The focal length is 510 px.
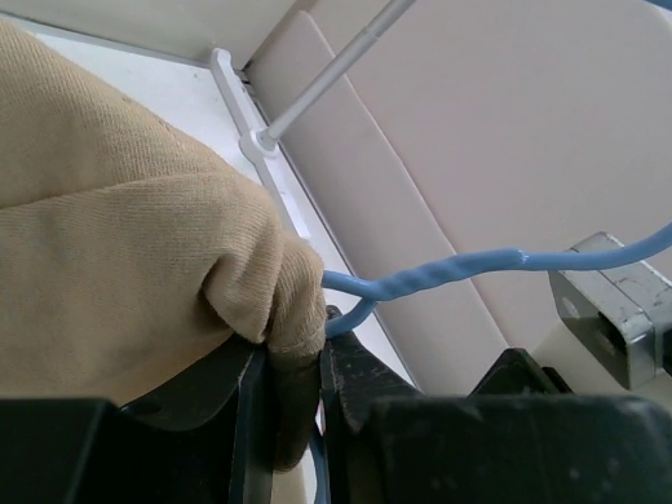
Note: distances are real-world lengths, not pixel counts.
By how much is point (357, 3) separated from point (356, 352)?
0.82m

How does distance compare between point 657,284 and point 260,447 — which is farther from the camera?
point 657,284

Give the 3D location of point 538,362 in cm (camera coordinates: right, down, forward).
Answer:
(8.4, 4.6, 21.1)

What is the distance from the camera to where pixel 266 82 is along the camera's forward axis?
2.982ft

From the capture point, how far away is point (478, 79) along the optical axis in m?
0.73

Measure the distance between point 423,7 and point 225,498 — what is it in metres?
0.81

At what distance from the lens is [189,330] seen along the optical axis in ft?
0.39

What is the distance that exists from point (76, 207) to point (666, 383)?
187 mm

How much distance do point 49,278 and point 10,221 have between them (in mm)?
15

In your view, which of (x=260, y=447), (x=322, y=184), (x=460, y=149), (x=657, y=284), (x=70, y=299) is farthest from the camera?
(x=322, y=184)

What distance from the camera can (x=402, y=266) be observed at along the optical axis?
829 mm

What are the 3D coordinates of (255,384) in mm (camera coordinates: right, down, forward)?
(-14, 24, 90)

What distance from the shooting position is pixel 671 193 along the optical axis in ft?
2.08

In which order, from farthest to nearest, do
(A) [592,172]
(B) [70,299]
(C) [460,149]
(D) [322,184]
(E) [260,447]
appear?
(D) [322,184] > (C) [460,149] > (A) [592,172] > (B) [70,299] > (E) [260,447]

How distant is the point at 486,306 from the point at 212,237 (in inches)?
28.33

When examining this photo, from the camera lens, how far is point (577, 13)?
0.66m

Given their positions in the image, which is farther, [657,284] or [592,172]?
[592,172]

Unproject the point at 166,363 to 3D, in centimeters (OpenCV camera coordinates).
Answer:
(-4.4, 2.9, 12.8)

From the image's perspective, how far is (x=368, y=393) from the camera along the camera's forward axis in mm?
81

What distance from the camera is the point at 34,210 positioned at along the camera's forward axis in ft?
0.36

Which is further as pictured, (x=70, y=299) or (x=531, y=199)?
(x=531, y=199)

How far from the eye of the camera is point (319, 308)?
0.376 ft

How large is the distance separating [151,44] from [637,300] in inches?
29.68
